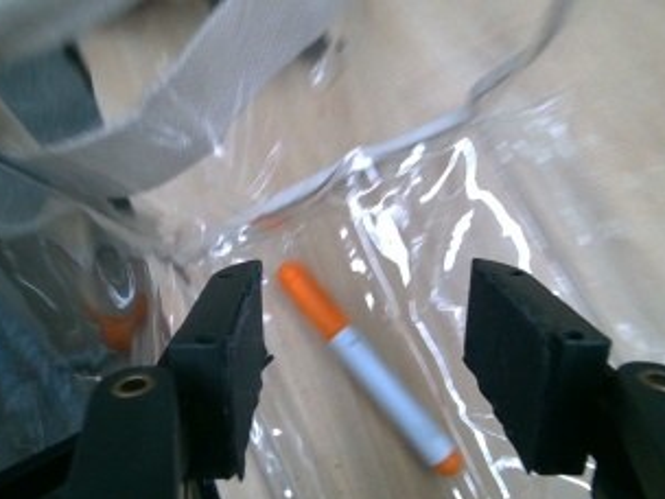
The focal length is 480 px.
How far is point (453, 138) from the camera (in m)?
0.281
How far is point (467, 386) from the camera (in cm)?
25.0
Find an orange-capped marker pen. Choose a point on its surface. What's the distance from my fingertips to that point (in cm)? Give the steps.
Where the fingertips would meet: at (362, 290), depth: about 11.2 cm
Orange-capped marker pen: at (427, 438), depth: about 23.4 cm
Forward = object depth - fingertip depth = 23.4 - 11.2 = 12.2 cm
Right of the fingertips: about 4.2 cm
Down from the fingertips: about 8.0 cm
Total distance = sqrt(forward^2 + right^2 + down^2) = sqrt(12.2^2 + 4.2^2 + 8.0^2) = 15.2 cm
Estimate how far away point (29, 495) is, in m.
0.062
